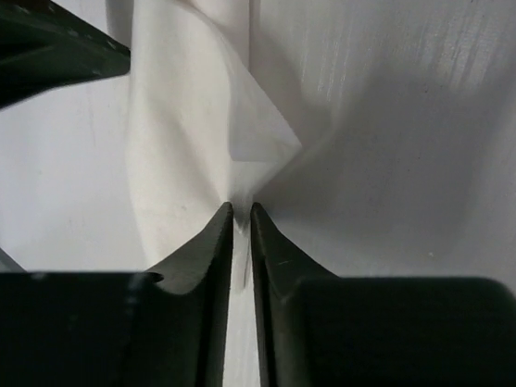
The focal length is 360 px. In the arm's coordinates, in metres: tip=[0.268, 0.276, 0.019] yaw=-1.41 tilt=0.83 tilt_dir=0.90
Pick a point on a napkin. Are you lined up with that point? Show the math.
Napkin: pixel (182, 118)
Spot straight below the gripper: (244, 205)
Error right in the image ~ -0.031 m
Error up in the image ~ 0.033 m
Image right, in the arm's axes = (cos(yaw), sin(yaw)) = (cos(-1.41), sin(-1.41)) = (0.160, -0.987)
Image up, in the arm's axes = (-sin(yaw), cos(yaw)) = (0.987, 0.160)
Move = error right * image right + error up * image up = -0.031 * (0.160, -0.987) + 0.033 * (0.987, 0.160) = (0.028, 0.036) m
Goal = tip + move = (0.268, 0.276) + (0.028, 0.036) = (0.296, 0.312) m
Length of the move = sqrt(0.028**2 + 0.036**2) = 0.046 m
Lined up (within 0.02 m)? 0.046 >= 0.02, so no
